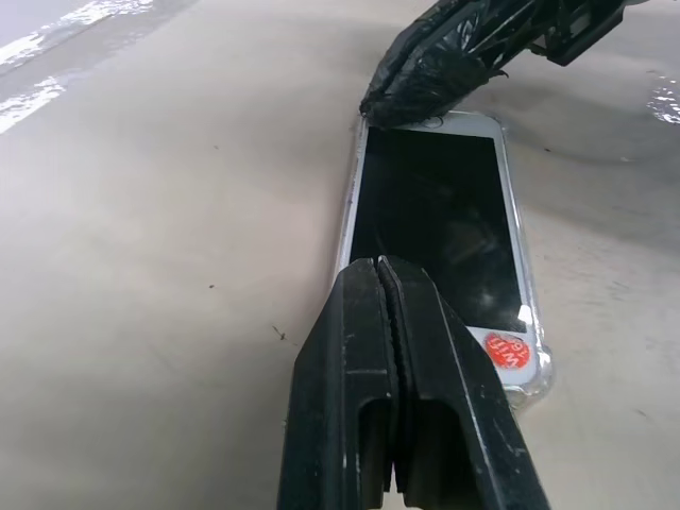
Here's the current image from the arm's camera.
1. The spot at (494, 198) is further than the spot at (608, 411) by how much?
(A) 4 cm (B) 7 cm
(A) 4 cm
2. Can you tell me whether the spot at (16, 55) or the spot at (224, 494) is closer to the camera?
(A) the spot at (224, 494) (B) the spot at (16, 55)
(A) the spot at (224, 494)
3. Identify the one closer to the camera: the spot at (330, 311) or the spot at (12, 350).
(A) the spot at (12, 350) (B) the spot at (330, 311)
(B) the spot at (330, 311)
4. Where along the depth axis is the spot at (548, 151), counting from the camera?
(A) 16 cm (B) 28 cm
(A) 16 cm
5. Distance, the spot at (16, 55) to the spot at (548, 151)?
(A) 25 cm (B) 47 cm
(A) 25 cm
